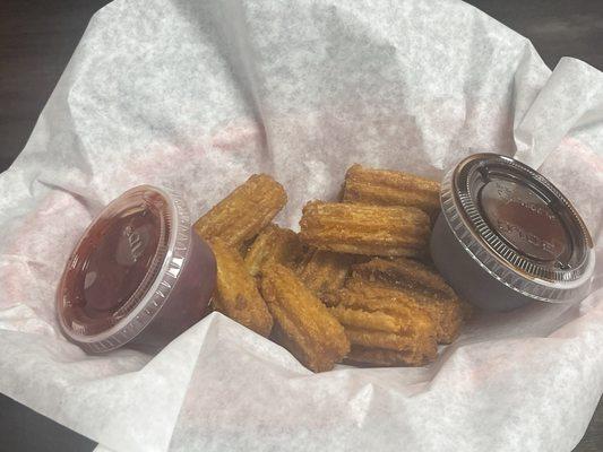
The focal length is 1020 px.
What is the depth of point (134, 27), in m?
0.392
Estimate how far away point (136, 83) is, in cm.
39.4
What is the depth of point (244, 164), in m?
0.422
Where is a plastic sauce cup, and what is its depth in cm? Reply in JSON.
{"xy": [136, 275], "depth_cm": 35.9}
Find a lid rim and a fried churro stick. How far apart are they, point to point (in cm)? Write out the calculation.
Lid rim: at (497, 260), depth ~ 35.7 cm
Fried churro stick: at (365, 228), depth ~ 39.0 cm
Offset in the image plane ~ 4.5 cm
Depth offset = 39.0 - 35.7 = 3.3 cm
Total distance = sqrt(offset in the image plane**2 + depth offset**2) = sqrt(4.5**2 + 3.3**2) = 5.6 cm
